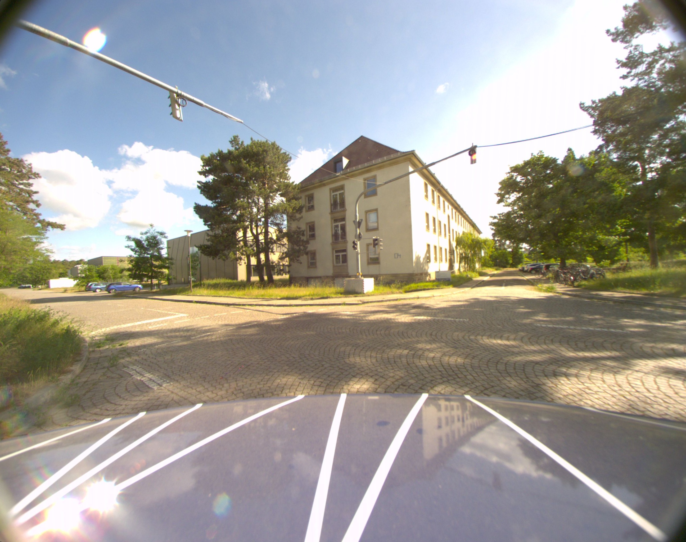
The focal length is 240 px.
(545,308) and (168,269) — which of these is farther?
(168,269)

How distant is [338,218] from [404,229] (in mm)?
7760

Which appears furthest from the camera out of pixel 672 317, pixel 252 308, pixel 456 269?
pixel 456 269

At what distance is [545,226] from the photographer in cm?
2251

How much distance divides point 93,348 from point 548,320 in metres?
11.7

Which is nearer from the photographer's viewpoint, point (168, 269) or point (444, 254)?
point (168, 269)

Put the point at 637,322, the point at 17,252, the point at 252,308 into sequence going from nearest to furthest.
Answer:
1. the point at 637,322
2. the point at 252,308
3. the point at 17,252

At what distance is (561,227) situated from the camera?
21982 mm

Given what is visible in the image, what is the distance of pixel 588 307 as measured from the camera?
869 centimetres

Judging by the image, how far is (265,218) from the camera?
27817 millimetres

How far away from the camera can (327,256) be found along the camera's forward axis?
28254 mm

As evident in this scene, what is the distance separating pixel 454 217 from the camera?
133 feet

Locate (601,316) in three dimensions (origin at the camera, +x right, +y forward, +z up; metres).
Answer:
(7.77, 7.27, -1.28)

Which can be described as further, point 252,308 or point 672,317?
point 252,308

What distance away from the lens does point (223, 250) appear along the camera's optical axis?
23.4 m

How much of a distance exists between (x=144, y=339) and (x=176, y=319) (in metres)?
3.25

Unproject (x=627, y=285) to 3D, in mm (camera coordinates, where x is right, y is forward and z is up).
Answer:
(14055, 11947, -593)

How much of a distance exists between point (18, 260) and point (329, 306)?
98.5 feet

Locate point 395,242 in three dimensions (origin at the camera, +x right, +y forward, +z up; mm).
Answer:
(5003, 23453, 3020)

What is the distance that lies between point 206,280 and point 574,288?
4225 cm

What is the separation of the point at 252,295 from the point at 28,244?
870 inches

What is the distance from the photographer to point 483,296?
13.2m

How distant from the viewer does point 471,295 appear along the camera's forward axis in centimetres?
1399
